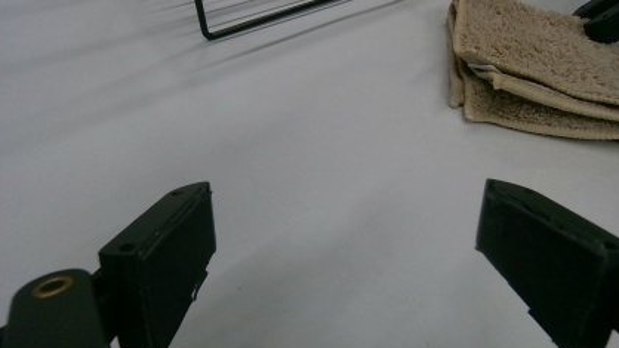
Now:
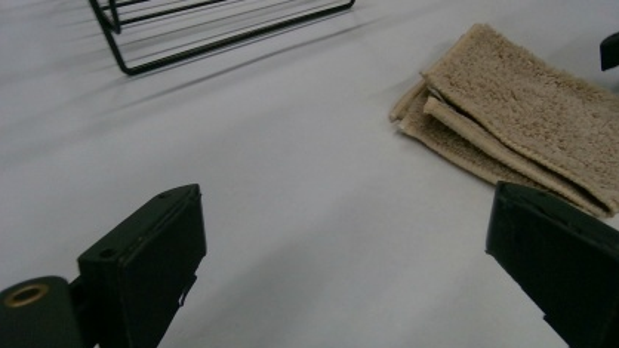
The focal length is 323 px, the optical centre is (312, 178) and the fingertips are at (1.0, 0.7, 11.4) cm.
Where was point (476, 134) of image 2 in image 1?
[546, 94]
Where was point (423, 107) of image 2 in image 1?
[492, 84]
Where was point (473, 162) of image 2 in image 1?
[548, 124]
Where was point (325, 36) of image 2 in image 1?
[381, 5]
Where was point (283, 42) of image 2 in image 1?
[343, 10]
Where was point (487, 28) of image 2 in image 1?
out of view
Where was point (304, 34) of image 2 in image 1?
[362, 4]
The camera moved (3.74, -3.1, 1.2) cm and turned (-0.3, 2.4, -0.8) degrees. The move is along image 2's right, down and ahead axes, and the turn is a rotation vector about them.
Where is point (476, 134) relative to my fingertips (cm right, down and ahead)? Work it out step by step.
Same point in image 1: (546, 94)
Lens distortion: small
Without the rotation = (546, 94) rotated by (0.3, -2.4, 0.8) degrees = (527, 98)
Disparity in x = 527 - 476 = 51 px
Pixels from centre = 527 - 312 = 215 px
Depth = (focal length * move right - pixels from centre * move ahead) / disparity = (323 * 3.74 - 215 * 1.2) / 51 = (1208.02 - 258) / 51 = 950.02 / 51 = 18.6 cm
Right of the camera = (x - centre x) * depth / focal length = (476 - 312) * 18.6 / 323 = 9.4 cm
Down from the camera = (y - centre y) * depth / focal length = (134 - 178) * 18.6 / 323 = -2.5 cm
Offset = (right, down, depth) - fingertips = (9.4, -2.5, 18.6) - (1.0, 0.7, 11.4) = (8.4, -3.2, 7.2) cm
If I closed now, would that point be between the fingertips? no
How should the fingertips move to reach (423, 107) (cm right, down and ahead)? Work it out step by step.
Same point in image 1: (492, 84)
Lens distortion: small
Without the rotation = (492, 84) rotated by (0.3, -2.4, 0.8) degrees = (476, 87)
Disparity in x = 476 - 423 = 53 px
Pixels from centre = 476 - 312 = 164 px
Depth = (focal length * move right - pixels from centre * move ahead) / disparity = (323 * 3.74 - 164 * 1.2) / 53 = (1208.02 - 196.8) / 53 = 1011.22 / 53 = 19.1 cm
Right of the camera = (x - centre x) * depth / focal length = (423 - 312) * 19.1 / 323 = 6.6 cm
Down from the camera = (y - centre y) * depth / focal length = (107 - 178) * 19.1 / 323 = -4.2 cm
Offset = (right, down, depth) - fingertips = (6.6, -4.2, 19.1) - (1.0, 0.7, 11.4) = (5.6, -4.9, 7.7) cm
If I closed now, would that point be between the fingertips? no
